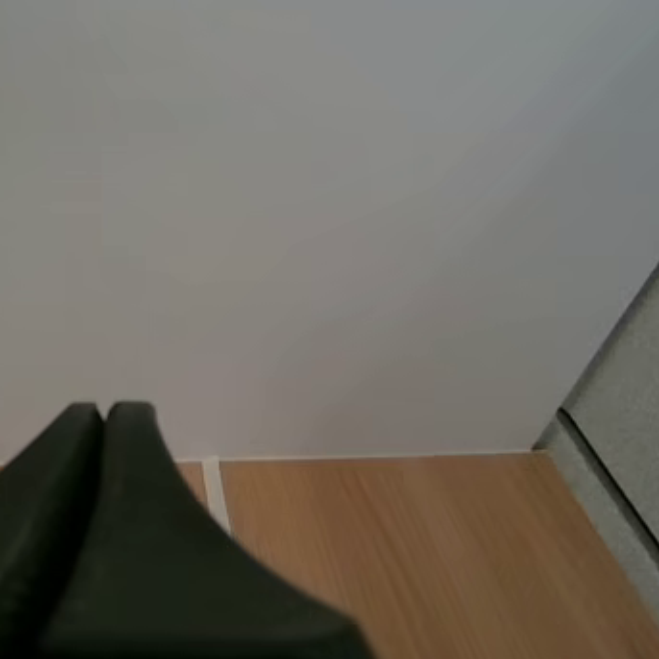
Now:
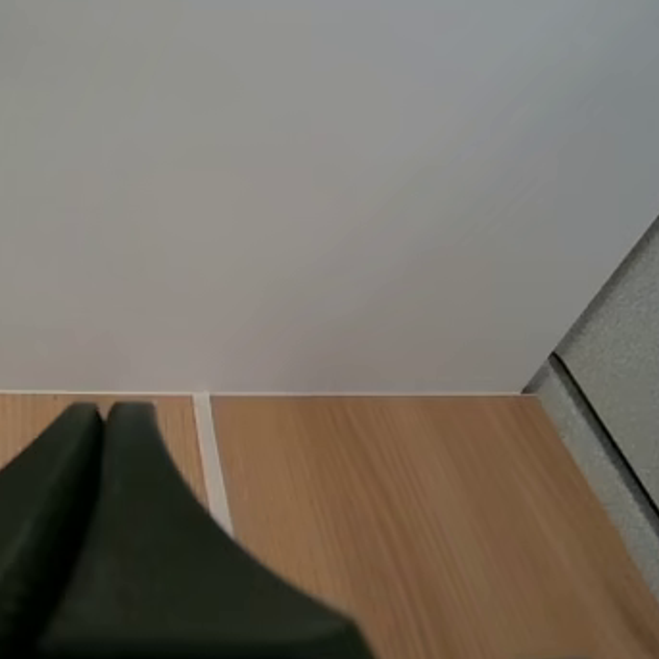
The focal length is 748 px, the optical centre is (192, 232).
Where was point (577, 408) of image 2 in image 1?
[587, 464]
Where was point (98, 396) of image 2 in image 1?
hidden
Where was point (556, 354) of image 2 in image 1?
[563, 409]
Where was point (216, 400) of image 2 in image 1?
[225, 466]
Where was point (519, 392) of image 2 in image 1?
[530, 450]
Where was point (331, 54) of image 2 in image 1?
[324, 129]
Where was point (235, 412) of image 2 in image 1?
[245, 477]
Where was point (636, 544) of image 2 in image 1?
[657, 605]
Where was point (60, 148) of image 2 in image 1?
[67, 225]
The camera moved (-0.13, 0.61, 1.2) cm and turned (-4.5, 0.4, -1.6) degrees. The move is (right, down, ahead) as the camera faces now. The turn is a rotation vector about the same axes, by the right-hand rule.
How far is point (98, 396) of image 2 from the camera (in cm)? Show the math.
In image 1: hidden, so can't triangulate
Depth ~ 51.1 cm
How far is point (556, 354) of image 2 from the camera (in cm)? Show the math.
In image 1: (563, 409)
Lens distortion: small
Without the rotation = (563, 409) rotated by (4.5, -0.4, 1.6) degrees = (547, 357)
Parallax in x = 547 - 556 = -9 px, too small to triangulate
Depth ~ 56.2 cm
